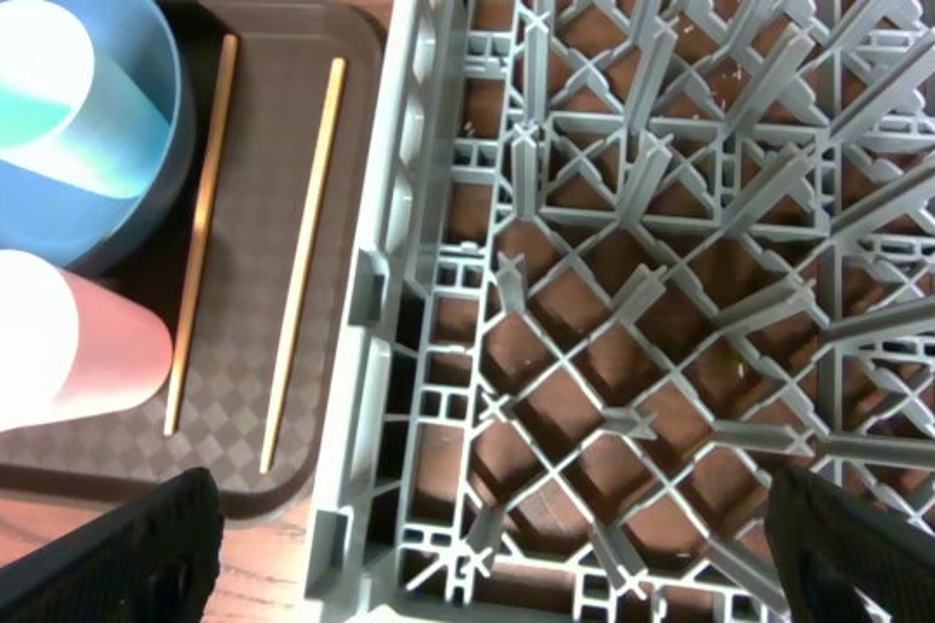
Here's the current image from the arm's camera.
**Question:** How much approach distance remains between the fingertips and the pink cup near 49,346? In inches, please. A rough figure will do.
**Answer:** Roughly 5 in

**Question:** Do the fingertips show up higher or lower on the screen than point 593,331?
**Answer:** Lower

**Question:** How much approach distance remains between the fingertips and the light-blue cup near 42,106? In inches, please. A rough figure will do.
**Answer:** Roughly 9 in

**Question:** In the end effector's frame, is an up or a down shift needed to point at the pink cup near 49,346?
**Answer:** Down

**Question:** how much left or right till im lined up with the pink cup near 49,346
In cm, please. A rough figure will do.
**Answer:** Left by 18 cm

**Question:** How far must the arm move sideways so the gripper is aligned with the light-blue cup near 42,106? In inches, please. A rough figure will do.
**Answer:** Left by 9 in

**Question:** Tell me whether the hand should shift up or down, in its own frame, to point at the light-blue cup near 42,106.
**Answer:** Up

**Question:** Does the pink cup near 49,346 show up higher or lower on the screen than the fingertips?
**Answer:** Higher

